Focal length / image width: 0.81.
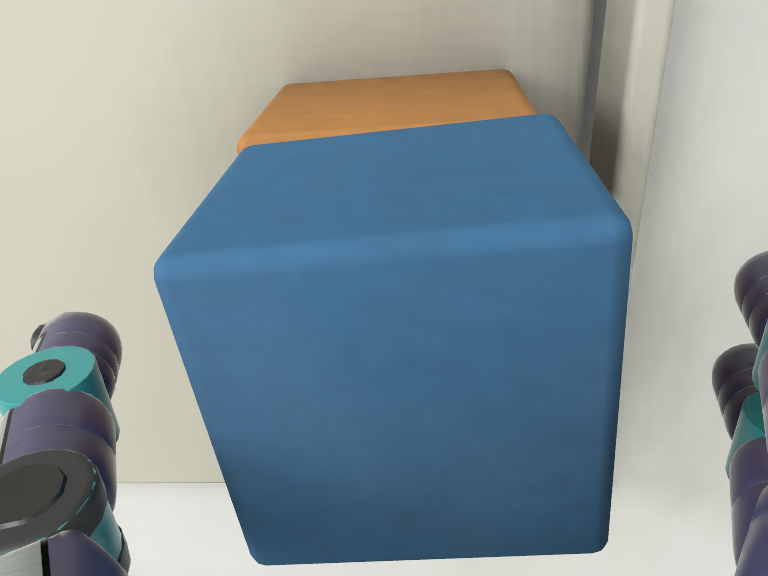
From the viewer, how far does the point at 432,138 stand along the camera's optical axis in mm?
107

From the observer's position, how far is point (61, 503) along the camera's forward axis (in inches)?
2.96

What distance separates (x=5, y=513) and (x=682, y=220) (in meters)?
0.183

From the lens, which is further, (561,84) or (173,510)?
(173,510)

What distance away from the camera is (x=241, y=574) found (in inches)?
11.24

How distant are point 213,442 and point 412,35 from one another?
0.365ft

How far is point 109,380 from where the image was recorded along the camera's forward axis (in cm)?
11.0

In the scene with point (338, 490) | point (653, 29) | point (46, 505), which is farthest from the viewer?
point (653, 29)

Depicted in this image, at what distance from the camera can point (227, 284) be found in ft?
0.256

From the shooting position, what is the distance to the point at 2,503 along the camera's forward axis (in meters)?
0.075

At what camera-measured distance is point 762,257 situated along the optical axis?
105 mm

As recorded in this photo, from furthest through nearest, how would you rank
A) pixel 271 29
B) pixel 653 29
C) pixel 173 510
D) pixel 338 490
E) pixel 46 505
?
1. pixel 173 510
2. pixel 271 29
3. pixel 653 29
4. pixel 338 490
5. pixel 46 505

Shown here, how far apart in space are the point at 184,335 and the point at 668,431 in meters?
0.203

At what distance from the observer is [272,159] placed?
4.26 inches

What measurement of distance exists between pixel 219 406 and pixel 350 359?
2.1 centimetres

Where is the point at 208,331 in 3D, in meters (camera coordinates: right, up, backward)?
(-0.023, -0.006, -0.082)

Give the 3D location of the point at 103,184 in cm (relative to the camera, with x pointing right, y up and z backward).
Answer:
(-8.1, 3.0, -18.0)

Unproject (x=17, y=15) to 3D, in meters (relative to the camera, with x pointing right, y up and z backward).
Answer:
(-0.093, 0.069, -0.158)

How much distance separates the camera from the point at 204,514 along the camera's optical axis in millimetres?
266

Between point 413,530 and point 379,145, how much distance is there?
6.4cm

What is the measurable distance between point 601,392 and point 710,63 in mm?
125

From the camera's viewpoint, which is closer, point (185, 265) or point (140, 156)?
point (185, 265)
